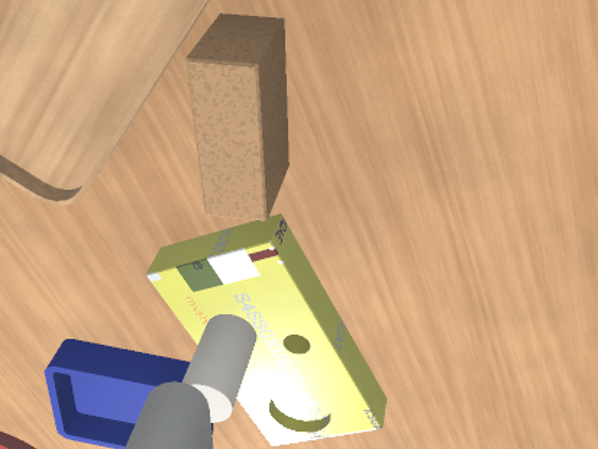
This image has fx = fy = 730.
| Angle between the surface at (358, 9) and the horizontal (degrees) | 0 |
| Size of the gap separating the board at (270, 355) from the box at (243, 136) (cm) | 2.3 |
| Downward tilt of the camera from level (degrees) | 51 |
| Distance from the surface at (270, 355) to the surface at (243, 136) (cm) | 12.0 |
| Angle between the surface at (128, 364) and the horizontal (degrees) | 90 |
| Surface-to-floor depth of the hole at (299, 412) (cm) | 0.7 |
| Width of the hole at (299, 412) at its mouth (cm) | 2.9 |
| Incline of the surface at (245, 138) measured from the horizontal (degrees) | 0 |
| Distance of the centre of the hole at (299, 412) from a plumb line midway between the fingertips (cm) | 18.6 |
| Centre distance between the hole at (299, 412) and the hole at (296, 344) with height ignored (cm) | 4.5 |
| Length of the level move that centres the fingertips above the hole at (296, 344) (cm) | 14.4 |
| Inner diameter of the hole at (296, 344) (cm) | 1.2 |
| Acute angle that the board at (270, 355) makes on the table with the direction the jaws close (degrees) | 67 |
